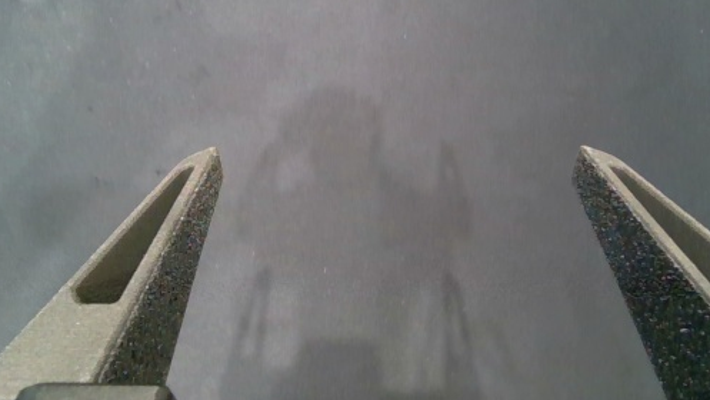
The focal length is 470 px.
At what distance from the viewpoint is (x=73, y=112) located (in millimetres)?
263

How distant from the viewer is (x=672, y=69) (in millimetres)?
305

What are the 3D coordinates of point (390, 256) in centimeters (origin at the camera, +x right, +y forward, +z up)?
(2.0, 25.8, -3.1)

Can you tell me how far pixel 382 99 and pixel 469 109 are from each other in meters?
0.054

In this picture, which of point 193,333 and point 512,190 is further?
point 512,190

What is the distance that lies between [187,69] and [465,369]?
0.762 feet

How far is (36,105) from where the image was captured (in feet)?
0.859

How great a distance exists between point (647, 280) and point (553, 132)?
212 mm

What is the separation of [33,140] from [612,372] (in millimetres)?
343

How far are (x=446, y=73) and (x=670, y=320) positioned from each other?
0.750ft

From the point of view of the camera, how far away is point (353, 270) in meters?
0.254

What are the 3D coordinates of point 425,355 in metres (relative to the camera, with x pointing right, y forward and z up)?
(0.037, 0.247, -0.081)

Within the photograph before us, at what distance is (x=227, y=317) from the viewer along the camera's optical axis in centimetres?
24.3

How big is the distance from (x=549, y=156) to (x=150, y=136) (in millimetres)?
236

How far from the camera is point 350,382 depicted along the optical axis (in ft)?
0.788

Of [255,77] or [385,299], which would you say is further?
[255,77]

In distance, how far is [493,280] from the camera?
0.852ft

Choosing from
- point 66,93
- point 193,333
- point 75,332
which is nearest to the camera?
point 75,332

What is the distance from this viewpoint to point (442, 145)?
27.8 centimetres

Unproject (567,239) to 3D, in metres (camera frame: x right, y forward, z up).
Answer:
(0.124, 0.269, -0.023)

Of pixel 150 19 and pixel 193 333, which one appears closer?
pixel 193 333

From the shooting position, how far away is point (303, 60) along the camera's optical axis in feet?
0.932

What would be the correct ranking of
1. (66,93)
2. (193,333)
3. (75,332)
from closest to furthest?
(75,332), (193,333), (66,93)
